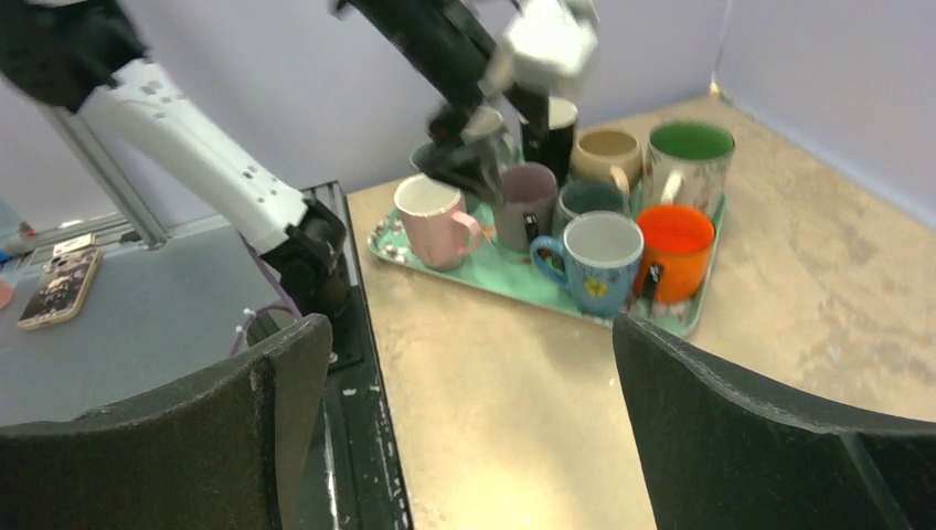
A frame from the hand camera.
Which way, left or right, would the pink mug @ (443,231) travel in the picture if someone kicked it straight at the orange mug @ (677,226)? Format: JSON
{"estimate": "right"}
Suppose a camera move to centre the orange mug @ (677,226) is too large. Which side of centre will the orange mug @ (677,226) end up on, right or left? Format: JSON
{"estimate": "left"}
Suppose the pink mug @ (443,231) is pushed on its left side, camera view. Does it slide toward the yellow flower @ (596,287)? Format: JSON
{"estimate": "yes"}
